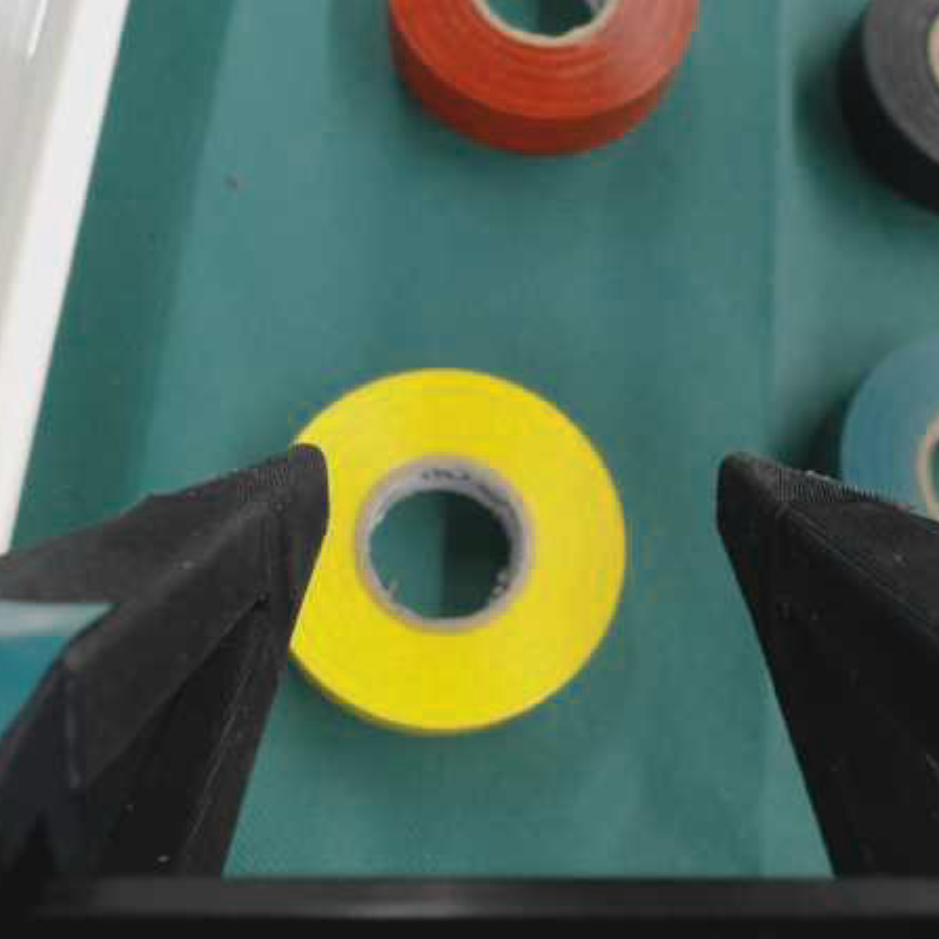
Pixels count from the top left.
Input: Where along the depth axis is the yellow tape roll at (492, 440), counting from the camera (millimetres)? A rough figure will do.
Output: 278 millimetres
